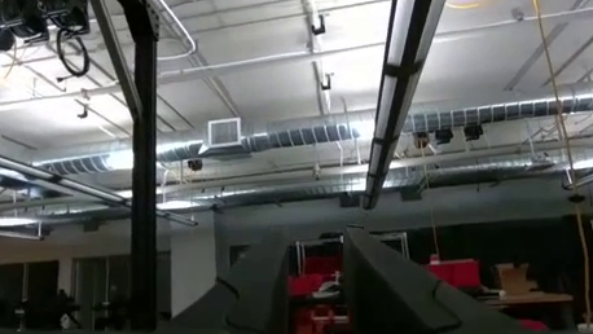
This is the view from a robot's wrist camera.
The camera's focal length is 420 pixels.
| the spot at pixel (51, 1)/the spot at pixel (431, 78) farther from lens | The spot at pixel (431, 78). |
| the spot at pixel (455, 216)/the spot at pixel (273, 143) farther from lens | The spot at pixel (455, 216). |
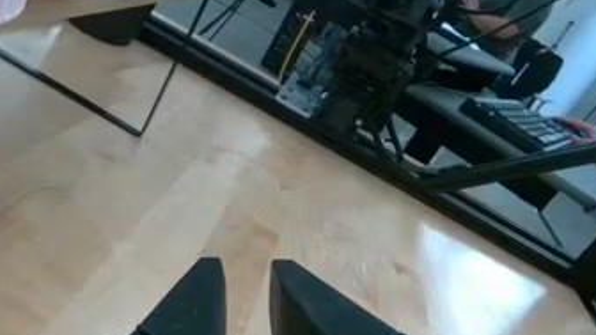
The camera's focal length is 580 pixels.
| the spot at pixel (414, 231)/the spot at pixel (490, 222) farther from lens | The spot at pixel (490, 222). |
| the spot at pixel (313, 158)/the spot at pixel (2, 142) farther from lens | The spot at pixel (313, 158). |
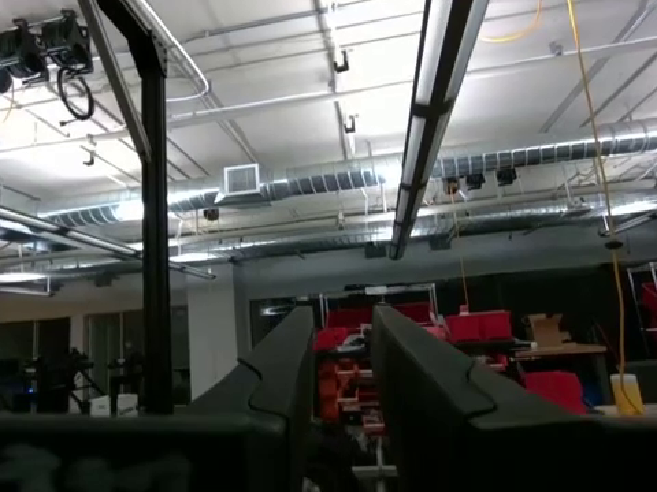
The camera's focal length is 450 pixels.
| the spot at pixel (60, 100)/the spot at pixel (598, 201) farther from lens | The spot at pixel (598, 201). |
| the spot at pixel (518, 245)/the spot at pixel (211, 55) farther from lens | The spot at pixel (518, 245). |
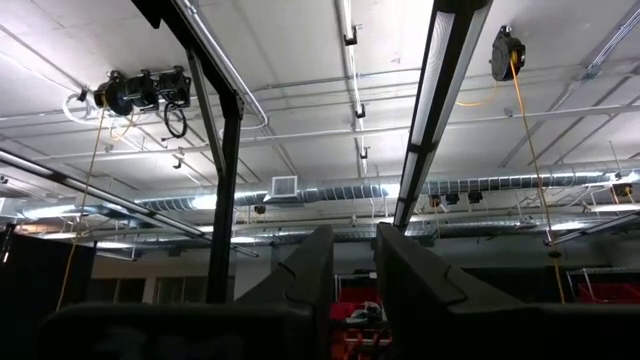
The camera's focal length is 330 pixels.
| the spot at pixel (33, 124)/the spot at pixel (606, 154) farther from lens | The spot at pixel (606, 154). |
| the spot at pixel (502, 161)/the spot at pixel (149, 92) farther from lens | The spot at pixel (502, 161). |
